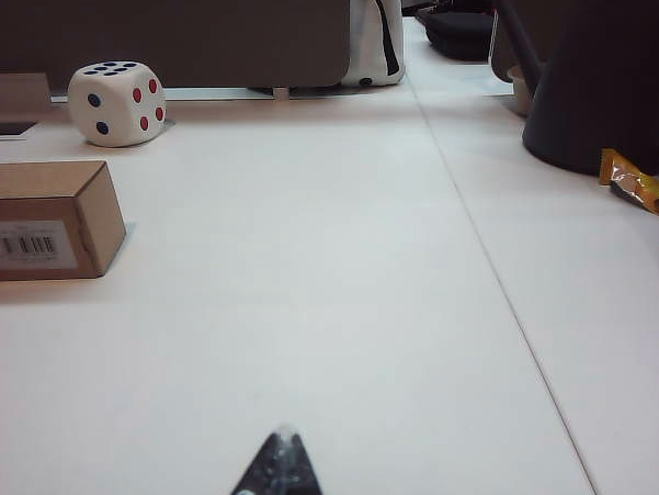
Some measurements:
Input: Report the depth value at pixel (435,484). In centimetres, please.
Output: Approximately 23.1cm.
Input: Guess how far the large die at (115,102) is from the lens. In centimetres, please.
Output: Approximately 55.3cm.
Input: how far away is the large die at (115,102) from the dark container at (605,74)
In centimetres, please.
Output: Approximately 49.8cm.
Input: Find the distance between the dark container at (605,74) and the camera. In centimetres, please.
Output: Approximately 45.3cm.
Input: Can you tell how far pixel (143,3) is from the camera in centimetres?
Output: Approximately 65.3cm.
